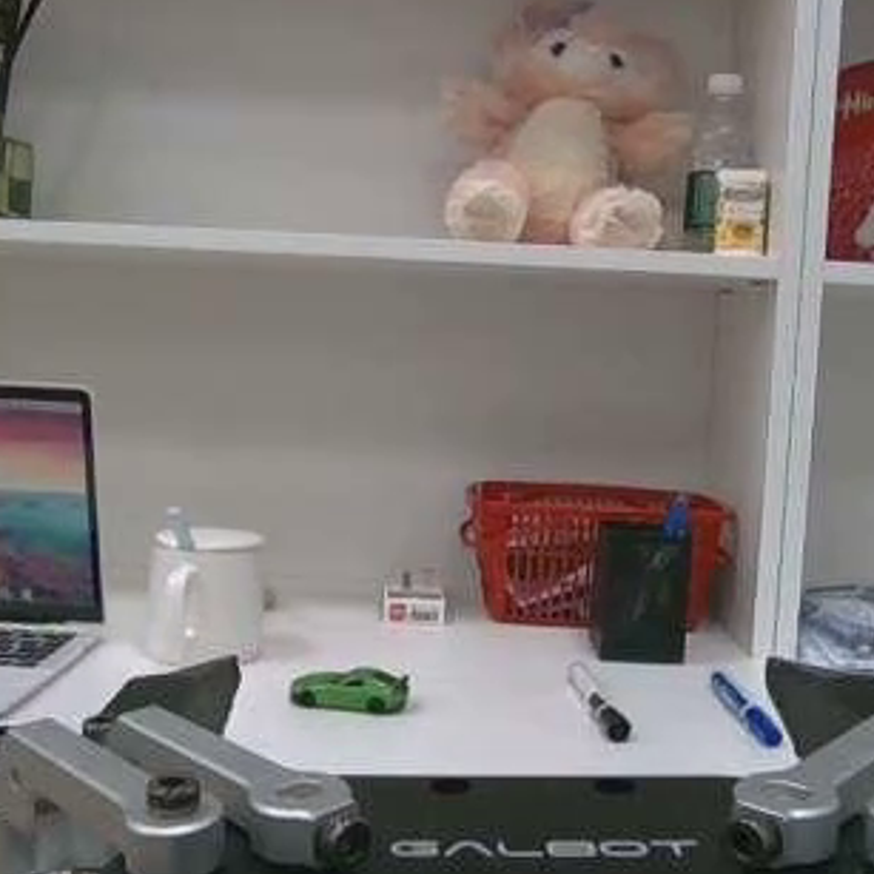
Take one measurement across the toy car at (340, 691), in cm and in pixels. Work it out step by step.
Physical span ≈ 8.2 cm
Edges: (291, 691), (408, 691)
Span in the image = 408 − 291 = 117 px
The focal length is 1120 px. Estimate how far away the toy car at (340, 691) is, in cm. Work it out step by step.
Distance = focal length × physical span ÷ span in the image = 1120 × 8.2 ÷ 117 = 78.5 cm
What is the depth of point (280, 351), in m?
1.186
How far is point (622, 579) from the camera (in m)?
0.923
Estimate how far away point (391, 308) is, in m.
1.181
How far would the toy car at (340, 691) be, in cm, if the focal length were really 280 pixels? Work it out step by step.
Distance = focal length × physical span ÷ span in the image = 280 × 8.2 ÷ 117 = 19.6 cm
